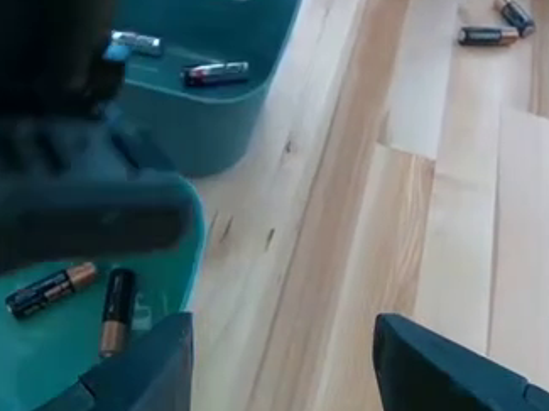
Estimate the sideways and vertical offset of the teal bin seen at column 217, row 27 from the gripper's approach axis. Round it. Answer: 3 cm to the left, then 7 cm up
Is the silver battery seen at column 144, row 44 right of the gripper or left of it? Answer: Left
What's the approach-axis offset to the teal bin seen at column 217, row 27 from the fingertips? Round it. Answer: ~34 cm
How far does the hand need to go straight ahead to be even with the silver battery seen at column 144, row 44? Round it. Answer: ~34 cm
